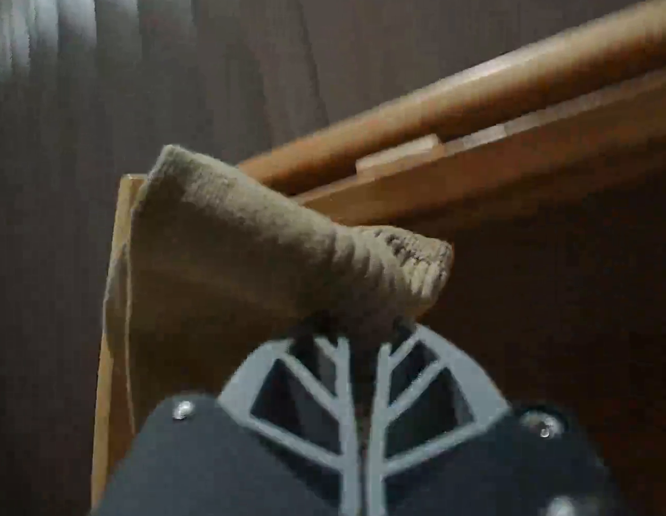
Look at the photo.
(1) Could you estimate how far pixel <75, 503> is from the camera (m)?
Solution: 1.76 meters
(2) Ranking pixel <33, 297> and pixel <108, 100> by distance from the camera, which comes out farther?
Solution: pixel <33, 297>
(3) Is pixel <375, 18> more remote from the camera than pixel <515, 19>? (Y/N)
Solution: Y
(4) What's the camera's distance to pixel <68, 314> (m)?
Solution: 1.72 meters
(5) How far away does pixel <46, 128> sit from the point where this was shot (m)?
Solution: 1.78 meters
